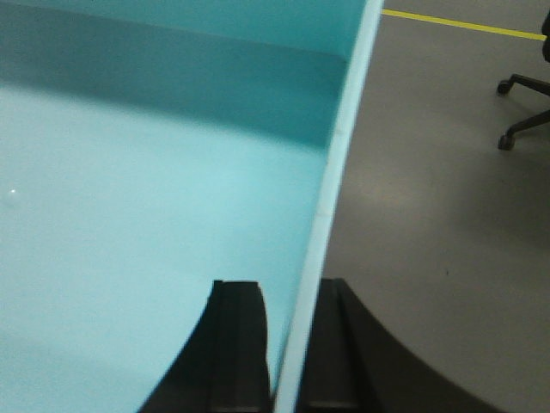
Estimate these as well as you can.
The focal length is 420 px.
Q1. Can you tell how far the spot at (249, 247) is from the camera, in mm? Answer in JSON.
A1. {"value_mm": 210}

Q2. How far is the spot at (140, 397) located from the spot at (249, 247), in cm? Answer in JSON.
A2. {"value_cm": 8.3}

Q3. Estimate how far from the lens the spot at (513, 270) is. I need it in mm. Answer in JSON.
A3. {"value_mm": 1379}

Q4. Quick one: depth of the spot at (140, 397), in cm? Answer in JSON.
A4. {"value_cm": 19.5}

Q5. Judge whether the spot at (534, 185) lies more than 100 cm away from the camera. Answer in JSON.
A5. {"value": true}

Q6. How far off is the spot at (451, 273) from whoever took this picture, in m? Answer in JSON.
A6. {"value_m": 1.372}

